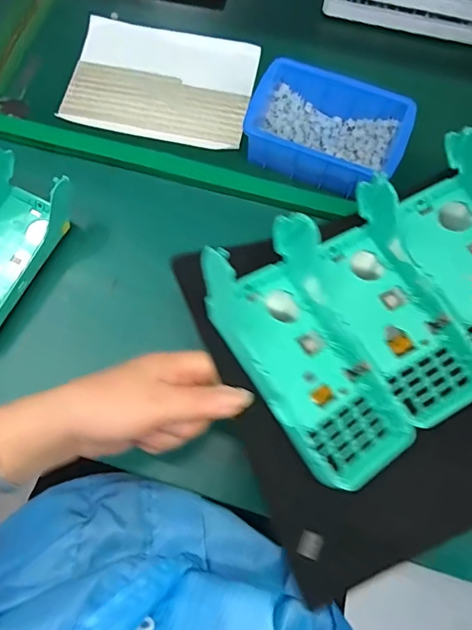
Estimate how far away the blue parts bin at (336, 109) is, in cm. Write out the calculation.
Opposite edges: (248, 105), (403, 156)
Physical span ≈ 16.5 cm
Apparent span = √((403 − 248)² + (156 − 105)²) = 163 px
Focal length ≈ 460 px
Depth = focal length × physical span / apparent span = 460 × 16.5 / 163 = 46.6 cm
